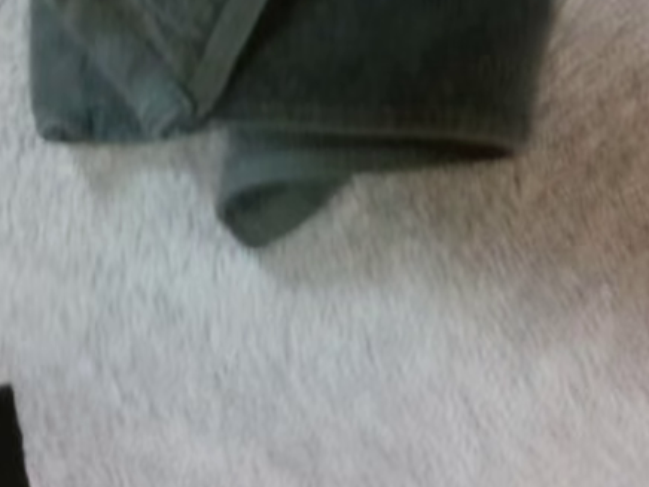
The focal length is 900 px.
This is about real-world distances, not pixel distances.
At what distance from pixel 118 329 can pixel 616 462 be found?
14.5 centimetres

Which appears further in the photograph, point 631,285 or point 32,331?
point 32,331

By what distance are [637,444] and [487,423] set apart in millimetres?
37

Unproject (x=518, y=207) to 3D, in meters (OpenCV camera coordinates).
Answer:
(0.051, -0.009, 0.239)

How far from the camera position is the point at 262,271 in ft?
0.854

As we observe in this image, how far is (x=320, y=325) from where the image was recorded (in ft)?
0.837

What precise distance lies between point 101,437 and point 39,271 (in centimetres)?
5.5

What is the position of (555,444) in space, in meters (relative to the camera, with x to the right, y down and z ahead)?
(0.059, 0.052, 0.237)

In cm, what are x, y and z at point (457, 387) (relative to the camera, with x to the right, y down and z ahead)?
(3.6, 3.9, 24.4)

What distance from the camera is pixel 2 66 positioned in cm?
28.5

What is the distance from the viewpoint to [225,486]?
10.42 inches

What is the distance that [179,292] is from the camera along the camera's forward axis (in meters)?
0.268

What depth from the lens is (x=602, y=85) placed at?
0.764ft

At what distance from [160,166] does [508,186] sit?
0.335 feet

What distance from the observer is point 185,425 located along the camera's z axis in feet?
0.880

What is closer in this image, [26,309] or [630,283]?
[630,283]

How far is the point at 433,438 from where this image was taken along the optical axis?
0.808 feet

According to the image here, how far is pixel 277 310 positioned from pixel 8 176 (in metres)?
0.099

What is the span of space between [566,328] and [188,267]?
0.108 meters

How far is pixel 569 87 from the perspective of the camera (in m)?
0.235
